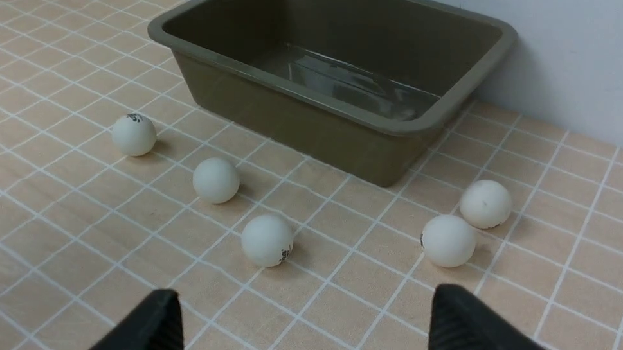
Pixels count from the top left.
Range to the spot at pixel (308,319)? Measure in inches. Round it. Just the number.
16
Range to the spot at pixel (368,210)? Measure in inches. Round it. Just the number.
20
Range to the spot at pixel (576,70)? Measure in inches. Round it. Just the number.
22
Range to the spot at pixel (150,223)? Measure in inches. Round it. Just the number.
19
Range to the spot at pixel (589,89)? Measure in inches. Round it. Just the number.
22
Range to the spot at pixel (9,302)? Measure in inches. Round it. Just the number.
16
